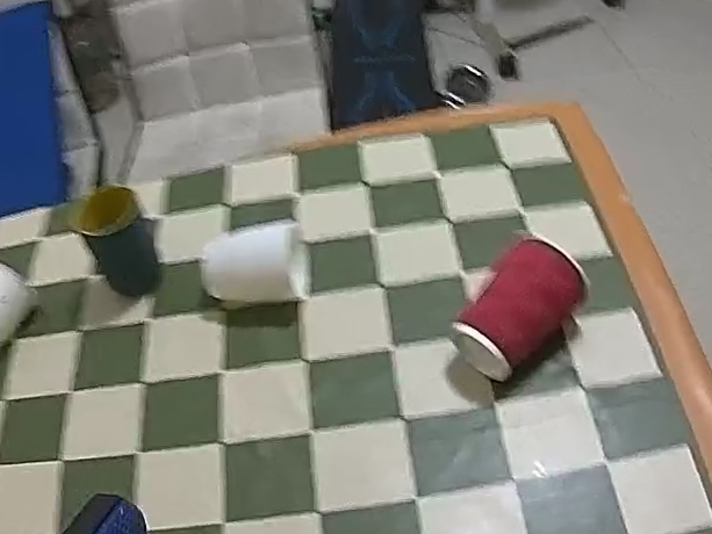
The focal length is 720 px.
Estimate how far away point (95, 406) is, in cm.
62.5
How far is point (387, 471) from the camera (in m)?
0.583
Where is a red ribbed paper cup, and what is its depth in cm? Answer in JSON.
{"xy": [524, 304], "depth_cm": 60.8}
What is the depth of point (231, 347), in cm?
66.8
